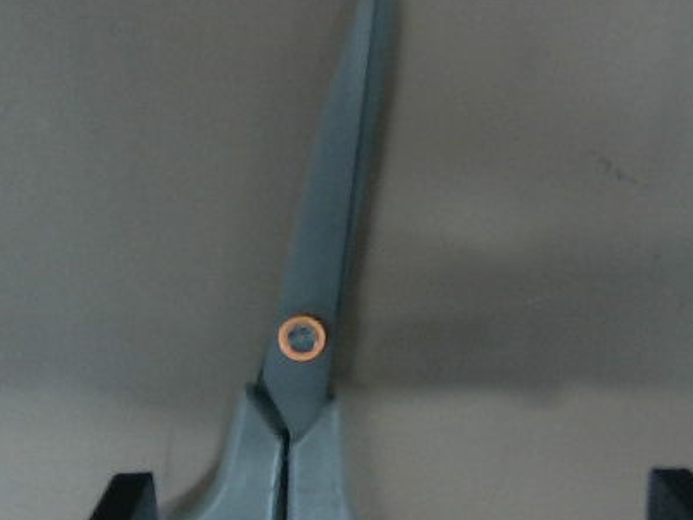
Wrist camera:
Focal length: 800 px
Input: What's the distance to point (x=494, y=493) from the camera position?
1) 20.3 cm 2) 131.1 cm 3) 70.4 cm 4) 37.8 cm
Output: 1
Input: farther from camera: point (x=51, y=479) than point (x=42, y=89)?
1) Yes 2) No
Output: 1
Input: Distance between point (x=444, y=479) and point (x=480, y=326) please
1) 4.0 cm 2) 2.8 cm
Output: 1
Input: Given point (x=444, y=479) and point (x=680, y=11), return the one closer to the camera.
1) point (x=680, y=11) 2) point (x=444, y=479)
Output: 1
Input: Tell me how far it is between point (x=42, y=89) and point (x=491, y=160).
1) 10.2 cm 2) 6.4 cm
Output: 1
Input: how far away is point (x=491, y=160) from the camera in this shot
1) 31.3 cm 2) 10.4 cm 3) 18.0 cm
Output: 3
Input: Work out how far point (x=480, y=326) is from the camera's viewpoint.
1) 66.6 cm 2) 124.4 cm 3) 35.7 cm 4) 19.1 cm
Output: 4
Input: What's the as-the-crow-flies distance from point (x=51, y=479) to point (x=494, y=493)?
1) 11.0 cm 2) 6.4 cm 3) 3.7 cm
Output: 1
